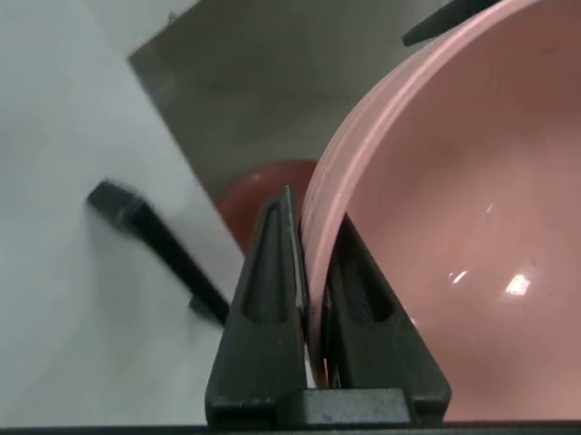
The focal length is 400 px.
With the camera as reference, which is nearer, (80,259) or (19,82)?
(19,82)

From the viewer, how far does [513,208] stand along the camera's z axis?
0.489 ft

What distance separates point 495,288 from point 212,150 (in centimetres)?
49.1

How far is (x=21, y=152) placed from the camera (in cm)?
10.2

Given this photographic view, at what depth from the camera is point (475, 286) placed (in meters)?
0.149

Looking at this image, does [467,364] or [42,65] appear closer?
[42,65]

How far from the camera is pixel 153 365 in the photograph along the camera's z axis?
0.172 m

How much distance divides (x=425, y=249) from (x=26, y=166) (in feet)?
0.433

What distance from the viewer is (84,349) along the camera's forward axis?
0.137 m

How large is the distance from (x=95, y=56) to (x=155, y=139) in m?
0.034

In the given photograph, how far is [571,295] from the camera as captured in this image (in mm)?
147

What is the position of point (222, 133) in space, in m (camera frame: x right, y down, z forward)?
(-0.106, -0.130, 0.609)

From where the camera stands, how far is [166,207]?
15.0 cm

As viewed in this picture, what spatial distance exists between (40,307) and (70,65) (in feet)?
0.240

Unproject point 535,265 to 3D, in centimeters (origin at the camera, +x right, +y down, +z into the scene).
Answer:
(9.0, 1.8, 14.9)

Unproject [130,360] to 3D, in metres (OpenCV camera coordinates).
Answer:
(-0.066, 0.059, 0.158)

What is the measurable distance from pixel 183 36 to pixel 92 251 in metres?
0.631

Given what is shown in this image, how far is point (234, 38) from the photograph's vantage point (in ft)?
1.975

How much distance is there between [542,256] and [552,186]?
0.026m

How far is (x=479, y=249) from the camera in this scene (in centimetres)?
15.0
